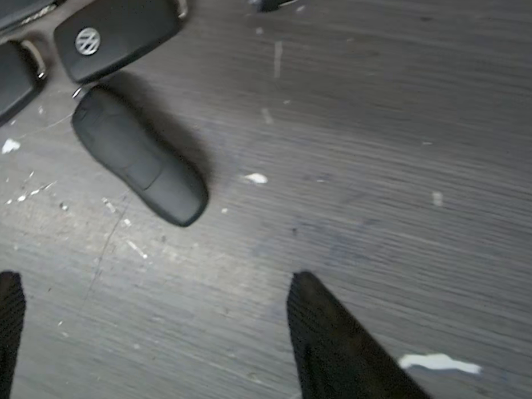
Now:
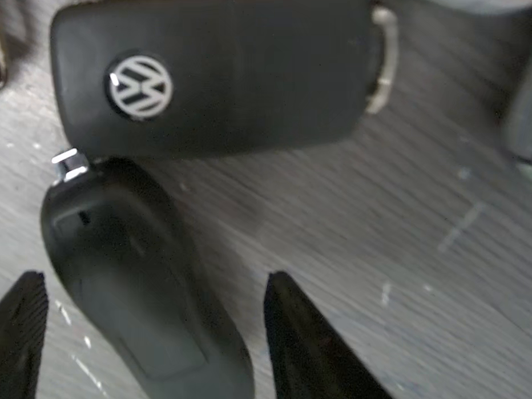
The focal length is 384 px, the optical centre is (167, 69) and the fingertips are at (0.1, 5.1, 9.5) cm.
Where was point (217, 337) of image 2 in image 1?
[164, 149]
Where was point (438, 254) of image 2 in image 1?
[277, 79]
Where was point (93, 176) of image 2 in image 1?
[85, 93]
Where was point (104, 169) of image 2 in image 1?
[90, 89]
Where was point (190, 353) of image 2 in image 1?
[154, 163]
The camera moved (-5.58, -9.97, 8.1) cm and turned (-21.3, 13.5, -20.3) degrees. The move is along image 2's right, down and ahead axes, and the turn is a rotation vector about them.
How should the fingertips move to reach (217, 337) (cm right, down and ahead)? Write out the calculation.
Same point in image 1: (164, 149)
Lens distortion: small
With the camera's turn undone = (164, 149) rotated by (21.3, -13.5, 20.3) degrees = (70, -16)
Disparity in y = -16 − 337 = -353 px
Pixels from centre = -16 − 69 = -85 px
Depth = (focal length × move down − pixels from centre × move ahead) / disparity = (384 × (-9.97) − (-85) × 8.1) / (-353) = (-3828.48 − (-688.5)) / (-353) = -3139.98 / (-353) = 8.9 cm
Right of the camera ≈ 1.2 cm
Down from the camera ≈ 5.8 cm
Offset = (right, down, depth) − fingertips = (1.2, 5.8, 8.9) − (0.1, 5.1, 9.5) = (1.1, 0.7, -0.6) cm
Would the fingertips close on that exact spot? yes
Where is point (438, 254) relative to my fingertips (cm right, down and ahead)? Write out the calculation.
Same point in image 1: (277, 79)
Lens distortion: small
With the camera's turn undone = (277, 79) rotated by (21.3, -13.5, 20.3) degrees = (203, -41)
Disparity in y = -41 − 254 = -295 px
Pixels from centre = -41 − 69 = -110 px
Depth = (focal length × move down − pixels from centre × move ahead) / disparity = (384 × (-9.97) − (-110) × 8.1) / (-295) = (-3828.48 − (-891)) / (-295) = -2937.48 / (-295) = 10.0 cm
Right of the camera ≈ 7.1 cm
Down from the camera ≈ 4.5 cm
Offset = (right, down, depth) − fingertips = (7.1, 4.5, 10.0) − (0.1, 5.1, 9.5) = (7.0, -0.6, 0.5) cm
Would the fingertips close on that exact spot? no
